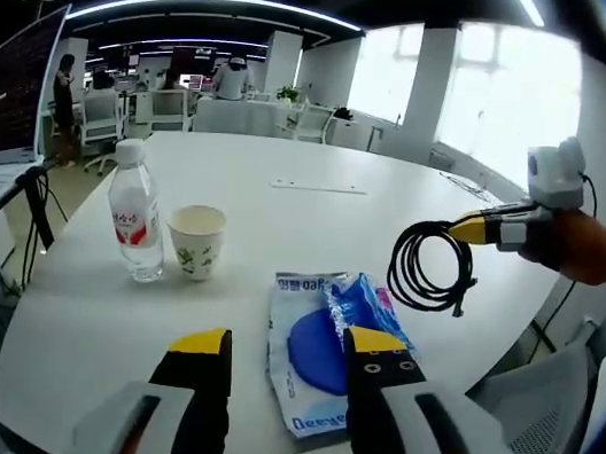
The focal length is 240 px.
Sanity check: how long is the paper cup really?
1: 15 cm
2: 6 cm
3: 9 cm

3: 9 cm

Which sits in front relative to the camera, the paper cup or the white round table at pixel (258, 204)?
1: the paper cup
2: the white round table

1: the paper cup

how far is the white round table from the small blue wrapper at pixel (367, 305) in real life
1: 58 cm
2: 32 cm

2: 32 cm

